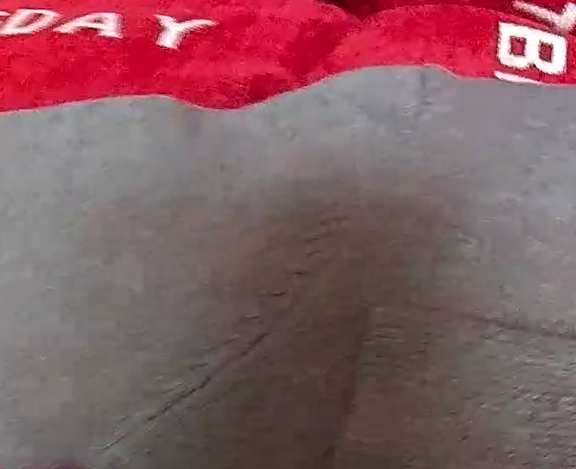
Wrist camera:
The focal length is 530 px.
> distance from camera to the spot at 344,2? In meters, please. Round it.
about 0.28 meters
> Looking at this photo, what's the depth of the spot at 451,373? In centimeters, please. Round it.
about 12 centimeters
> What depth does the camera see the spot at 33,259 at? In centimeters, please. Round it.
about 14 centimeters
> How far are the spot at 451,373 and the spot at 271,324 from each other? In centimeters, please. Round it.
about 5 centimeters
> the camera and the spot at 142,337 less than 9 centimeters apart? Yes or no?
no
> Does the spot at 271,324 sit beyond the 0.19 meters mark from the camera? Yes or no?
no
